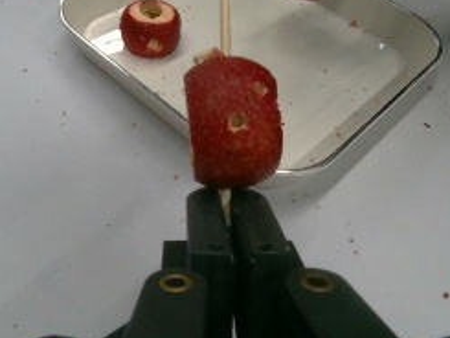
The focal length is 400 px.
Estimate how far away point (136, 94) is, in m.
0.170
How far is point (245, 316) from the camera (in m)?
0.073
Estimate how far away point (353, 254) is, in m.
0.148
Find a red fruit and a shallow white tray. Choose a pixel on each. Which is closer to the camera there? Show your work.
Red fruit: pixel (151, 21), depth ≈ 18.2 cm
Shallow white tray: pixel (348, 50), depth ≈ 21.4 cm
Depths: 18.2 < 21.4
Closer: red fruit
